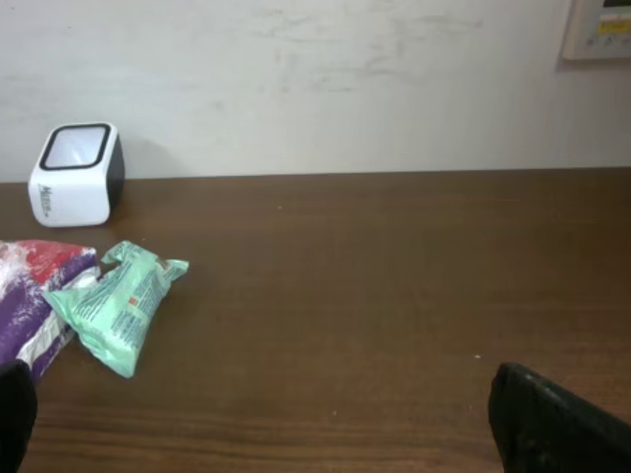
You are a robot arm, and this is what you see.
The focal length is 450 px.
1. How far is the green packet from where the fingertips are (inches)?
10.3 in
